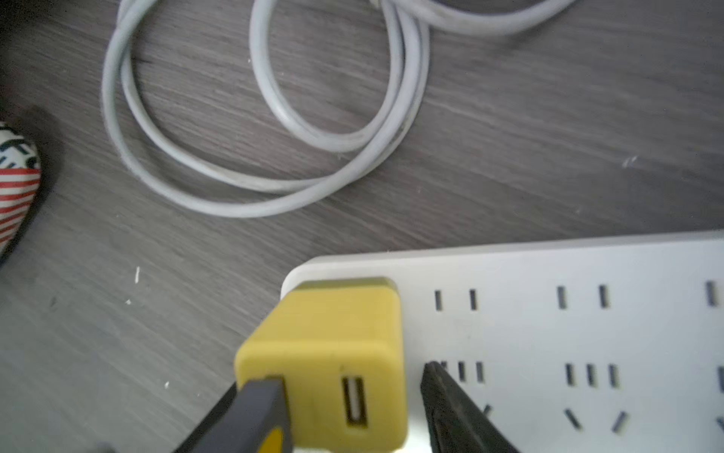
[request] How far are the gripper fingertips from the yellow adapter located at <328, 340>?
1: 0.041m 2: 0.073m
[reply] 1
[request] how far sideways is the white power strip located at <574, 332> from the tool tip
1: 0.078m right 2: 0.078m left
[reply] 1
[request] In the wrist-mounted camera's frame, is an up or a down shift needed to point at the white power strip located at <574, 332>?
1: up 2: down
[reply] 1
